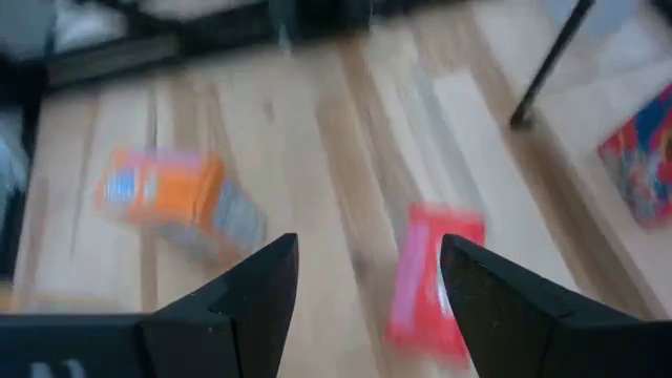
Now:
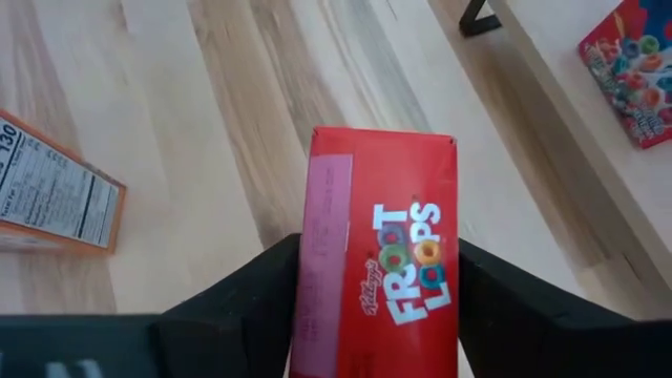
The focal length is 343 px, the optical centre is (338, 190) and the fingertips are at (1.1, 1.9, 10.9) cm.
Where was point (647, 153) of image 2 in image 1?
[649, 234]
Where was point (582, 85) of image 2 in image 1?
[599, 177]
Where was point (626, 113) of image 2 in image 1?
[632, 202]
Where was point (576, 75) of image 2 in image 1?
[595, 169]
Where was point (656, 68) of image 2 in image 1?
[647, 173]
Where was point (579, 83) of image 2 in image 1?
[596, 175]
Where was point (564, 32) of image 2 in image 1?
[586, 135]
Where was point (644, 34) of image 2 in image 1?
[637, 148]
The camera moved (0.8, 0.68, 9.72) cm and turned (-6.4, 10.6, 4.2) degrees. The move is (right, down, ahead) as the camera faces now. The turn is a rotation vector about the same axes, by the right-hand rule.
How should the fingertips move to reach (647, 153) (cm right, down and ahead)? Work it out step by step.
Same point in image 1: (649, 234)
Lens distortion: small
With the camera's turn undone = (649, 234) rotated by (6.4, -10.6, -4.2) degrees = (549, 175)
Shift in x = 549 - 647 = -98 px
Pixels from centre = 549 - 338 = 211 px
Depth = (focal length * move right - pixels from centre * move ahead) / shift = (343 * 0.8 - 211 * 9.72) / (-98) = (274.4 - 2050.92) / (-98) = -1776.52 / (-98) = 18.1 cm
Right of the camera ≈ 16.6 cm
Down from the camera ≈ -2.0 cm
Offset = (right, down, depth) - fingertips = (16.6, -2.0, 18.1) - (1.1, 1.9, 10.9) = (15.5, -3.9, 7.2) cm
Between the fingers? no
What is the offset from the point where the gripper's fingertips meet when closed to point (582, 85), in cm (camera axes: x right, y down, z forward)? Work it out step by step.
Same point in image 1: (599, 177)
Lens distortion: small
With the camera's turn undone = (599, 177) rotated by (6.4, -10.6, -4.2) degrees = (510, 127)
Shift in x = 510 - 582 = -72 px
Pixels from centre = 510 - 338 = 172 px
Depth = (focal length * move right - pixels from centre * move ahead) / shift = (343 * 0.8 - 172 * 9.72) / (-72) = (274.4 - 1671.84) / (-72) = -1397.44 / (-72) = 19.4 cm
Right of the camera ≈ 14.0 cm
Down from the camera ≈ -6.0 cm
Offset = (right, down, depth) - fingertips = (14.0, -6.0, 19.4) - (1.1, 1.9, 10.9) = (12.9, -7.9, 8.5) cm
Between the fingers? no
